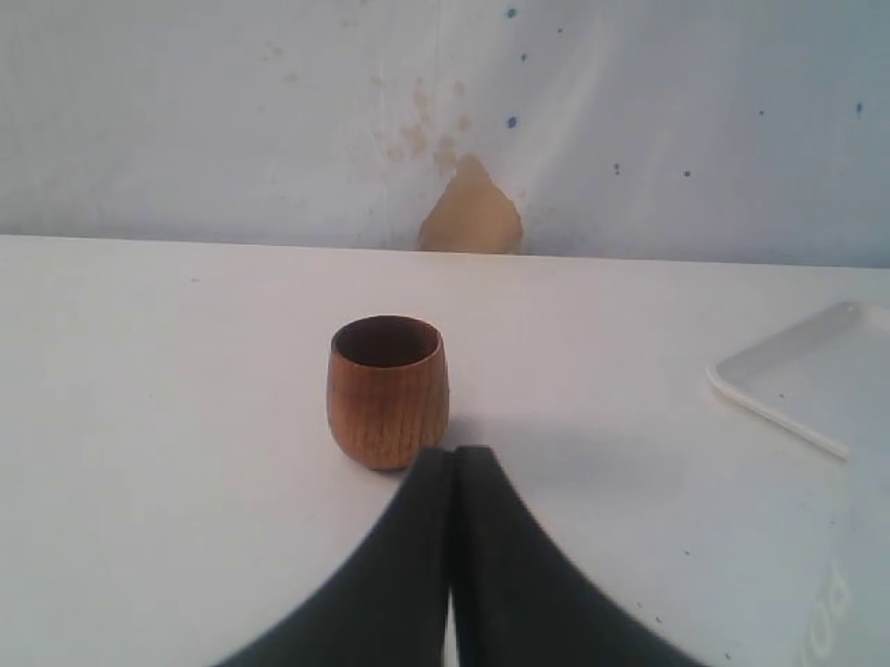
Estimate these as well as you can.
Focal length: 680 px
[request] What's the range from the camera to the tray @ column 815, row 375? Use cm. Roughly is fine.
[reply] Around 52 centimetres.
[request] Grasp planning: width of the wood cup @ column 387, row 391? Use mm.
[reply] The wood cup @ column 387, row 391: about 71 millimetres.
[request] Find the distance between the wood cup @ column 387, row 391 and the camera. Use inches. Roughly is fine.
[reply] Estimated at 15 inches.
